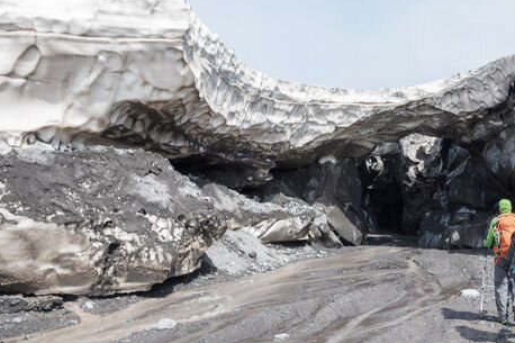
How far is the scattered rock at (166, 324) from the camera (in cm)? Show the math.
Endpoints: (153, 326), (177, 324)
Physical size ≈ 27.3 cm
Apparent size = sqrt((177 - 153)^2 + (326 - 324)^2) = 24 px
Focal length ≈ 480 px
Distance = focal length * physical size / apparent size = 480 * 27.3 / 24 = 546.0 cm
